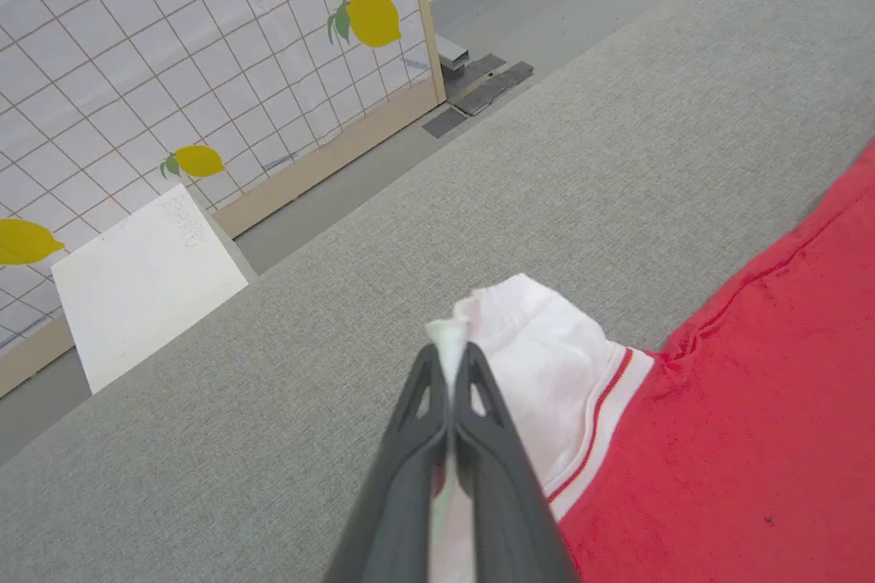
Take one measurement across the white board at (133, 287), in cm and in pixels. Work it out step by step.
Actual size ≈ 23.6 cm
Opposite edges: (71, 330), (221, 228)
Size in the image = sqrt((221 - 71)^2 + (330 - 228)^2) = 181 px
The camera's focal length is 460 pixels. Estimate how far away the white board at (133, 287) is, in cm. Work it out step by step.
Depth = focal length * actual size / size in the image = 460 * 23.6 / 181 = 60.0 cm
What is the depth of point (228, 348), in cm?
27.3
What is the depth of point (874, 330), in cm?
20.0
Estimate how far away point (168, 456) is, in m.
0.242
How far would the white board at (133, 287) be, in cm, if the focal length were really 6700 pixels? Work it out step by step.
Depth = focal length * actual size / size in the image = 6700 * 23.6 / 181 = 873.6 cm
